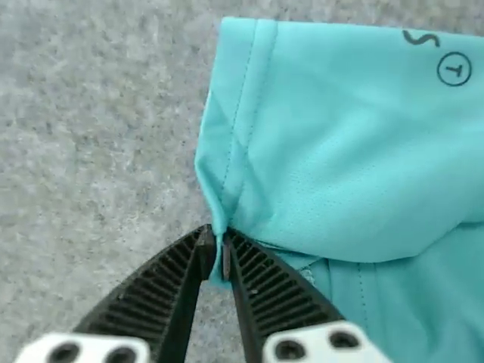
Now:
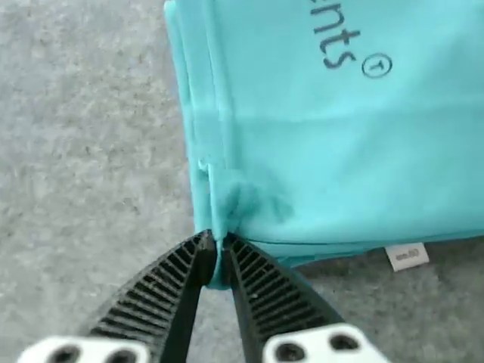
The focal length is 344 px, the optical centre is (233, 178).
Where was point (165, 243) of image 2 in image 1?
[129, 265]
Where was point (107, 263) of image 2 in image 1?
[53, 270]
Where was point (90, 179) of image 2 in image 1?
[47, 165]
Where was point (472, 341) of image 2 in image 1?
out of view
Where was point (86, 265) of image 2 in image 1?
[26, 265]
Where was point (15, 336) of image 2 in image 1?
out of view
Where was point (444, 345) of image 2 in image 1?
out of view
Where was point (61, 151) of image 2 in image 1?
[12, 117]
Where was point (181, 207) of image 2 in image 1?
[157, 230]
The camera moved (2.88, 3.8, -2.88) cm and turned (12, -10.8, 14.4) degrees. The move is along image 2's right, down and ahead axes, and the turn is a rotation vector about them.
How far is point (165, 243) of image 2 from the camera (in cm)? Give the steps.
Match in image 1: (129, 265)
Lens distortion: small
With the camera's turn undone = (129, 265) rotated by (-12, 10.8, -14.4) degrees = (226, 359)
Parallax in y = 359 - 243 = 116 px
Pixels from centre = 359 - 178 = 181 px
Depth = (focal length · move down - pixels from centre · move ahead) / parallax = (344 · 3.8 - 181 · (-2.88)) / 116 = (1307.2 - (-521.28)) / 116 = 1828.48 / 116 = 15.8 cm
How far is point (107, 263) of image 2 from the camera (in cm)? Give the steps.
Match in image 1: (53, 270)
Lens distortion: small
With the camera's turn undone = (53, 270) rotated by (-12, 10.8, -14.4) degrees = (153, 379)
Parallax in y = 379 - 263 = 116 px
Pixels from centre = 379 - 178 = 201 px
Depth = (focal length · move down - pixels from centre · move ahead) / parallax = (344 · 3.8 - 201 · (-2.88)) / 116 = (1307.2 - (-578.88)) / 116 = 1886.08 / 116 = 16.3 cm
